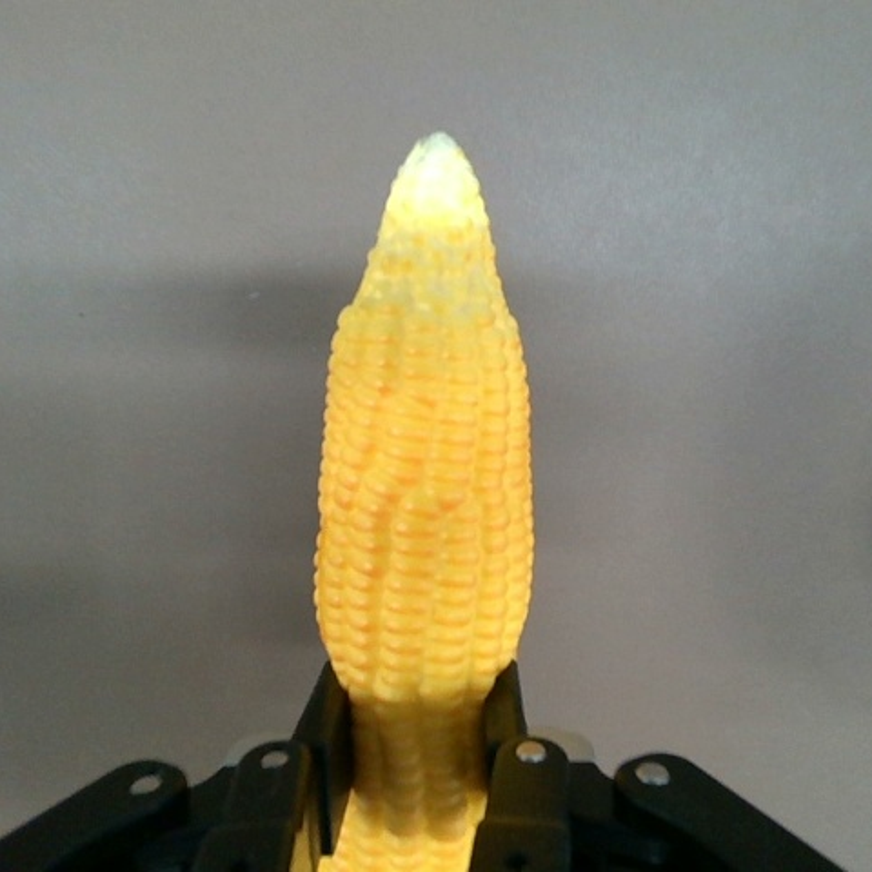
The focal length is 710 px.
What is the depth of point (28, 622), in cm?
34.0
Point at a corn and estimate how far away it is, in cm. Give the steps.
Pixel: (424, 485)
Endpoints: (320, 503), (531, 503)
Size in pixels = 531 - 320 = 211 px
Real size: about 4.0 cm
Depth = focal length * real size / size in pixels = 710 * 4.0 / 211 = 13.5 cm
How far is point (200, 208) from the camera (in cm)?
28.4
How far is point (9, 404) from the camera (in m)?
0.311
